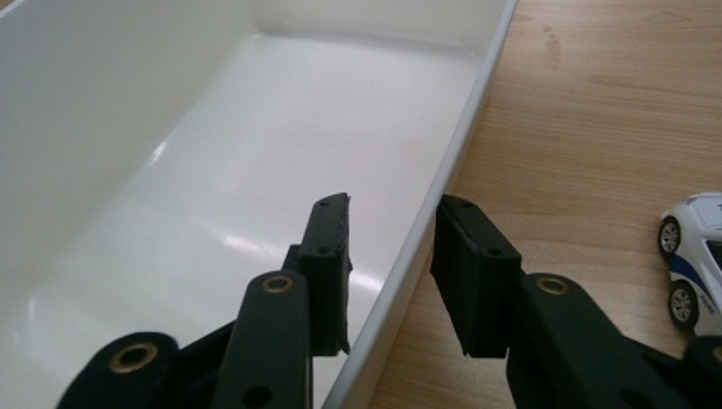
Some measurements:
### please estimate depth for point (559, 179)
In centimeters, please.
17.7

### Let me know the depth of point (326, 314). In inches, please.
3.0

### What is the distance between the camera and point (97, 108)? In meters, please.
0.194

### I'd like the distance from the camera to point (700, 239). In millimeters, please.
131

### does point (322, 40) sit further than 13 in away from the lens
No

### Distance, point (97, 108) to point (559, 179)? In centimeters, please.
23.8

